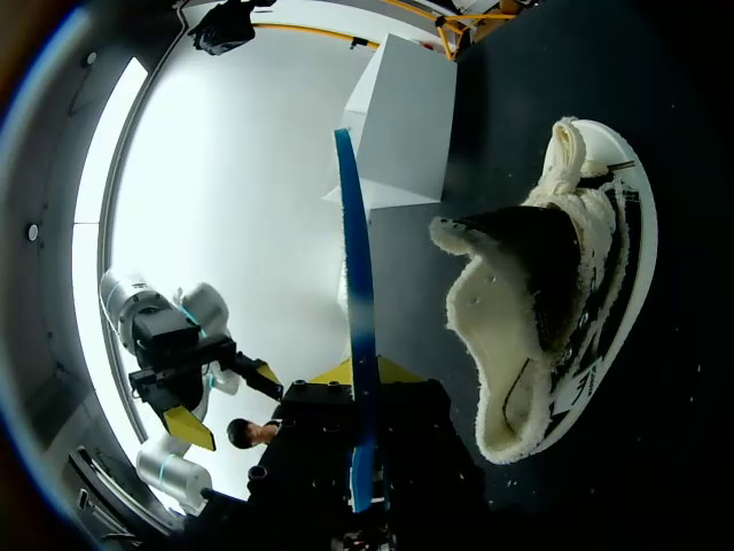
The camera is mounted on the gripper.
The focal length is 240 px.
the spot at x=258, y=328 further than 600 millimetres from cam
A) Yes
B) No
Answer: A) Yes
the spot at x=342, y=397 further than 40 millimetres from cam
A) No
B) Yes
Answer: B) Yes
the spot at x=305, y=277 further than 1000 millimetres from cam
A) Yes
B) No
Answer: A) Yes
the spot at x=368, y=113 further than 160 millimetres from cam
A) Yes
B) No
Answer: A) Yes
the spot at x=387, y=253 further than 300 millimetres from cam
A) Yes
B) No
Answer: A) Yes
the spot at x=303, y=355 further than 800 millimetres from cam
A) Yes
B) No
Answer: A) Yes
